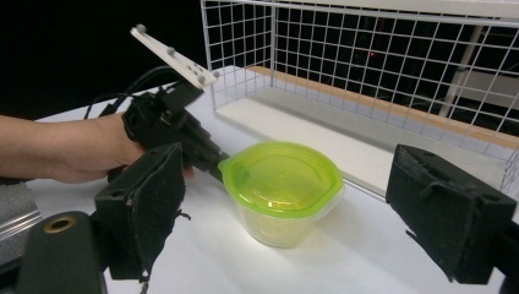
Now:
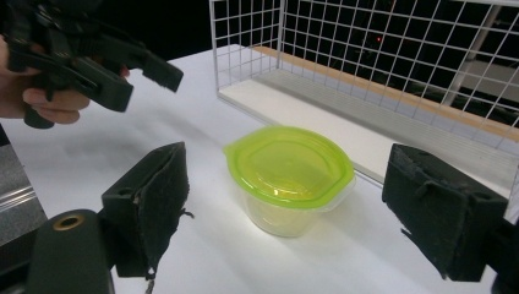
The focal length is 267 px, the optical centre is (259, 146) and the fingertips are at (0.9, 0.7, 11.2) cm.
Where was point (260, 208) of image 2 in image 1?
[256, 221]
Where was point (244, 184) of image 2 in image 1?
[240, 198]
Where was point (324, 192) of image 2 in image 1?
[315, 201]
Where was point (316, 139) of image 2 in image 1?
[306, 151]
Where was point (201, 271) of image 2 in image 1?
[198, 282]
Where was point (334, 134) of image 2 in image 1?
[327, 146]
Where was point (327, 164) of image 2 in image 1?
[317, 175]
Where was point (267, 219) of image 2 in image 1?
[264, 232]
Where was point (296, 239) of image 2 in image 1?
[293, 249]
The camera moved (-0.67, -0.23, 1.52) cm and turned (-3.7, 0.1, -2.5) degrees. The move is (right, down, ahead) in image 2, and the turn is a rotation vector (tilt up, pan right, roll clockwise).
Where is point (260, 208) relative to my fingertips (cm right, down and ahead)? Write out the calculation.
Match in image 1: (256, 221)
Lens distortion: small
Without the rotation = (256, 221) rotated by (3.7, -0.1, 2.5) degrees = (253, 203)
Shift in x = 253 - 260 = -7 px, too small to triangulate
Depth ≈ 24.0 cm
Right of the camera = (x - centre x) · depth / focal length = (260 - 259) · 24.0 / 267 = 0.1 cm
Down from the camera = (y - centre y) · depth / focal length = (208 - 146) · 24.0 / 267 = 5.6 cm
From the fingertips = (right, down, depth) - fingertips = (0.1, 5.6, 24.0) - (0.9, 0.7, 11.2) = (-0.8, 4.9, 12.8) cm
Would the fingertips close on that exact spot? no
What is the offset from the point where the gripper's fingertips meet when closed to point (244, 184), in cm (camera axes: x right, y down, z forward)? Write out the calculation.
Match in image 1: (240, 198)
Lens distortion: small
Without the rotation = (240, 198) rotated by (3.7, -0.1, 2.5) degrees = (238, 179)
Shift in x = 238 - 244 = -6 px, too small to triangulate
Depth ≈ 20.7 cm
Right of the camera = (x - centre x) · depth / focal length = (244 - 259) · 20.7 / 267 = -1.2 cm
Down from the camera = (y - centre y) · depth / focal length = (184 - 146) · 20.7 / 267 = 2.9 cm
From the fingertips = (right, down, depth) - fingertips = (-1.2, 2.9, 20.7) - (0.9, 0.7, 11.2) = (-2.1, 2.2, 9.5) cm
Would the fingertips close on that exact spot? no
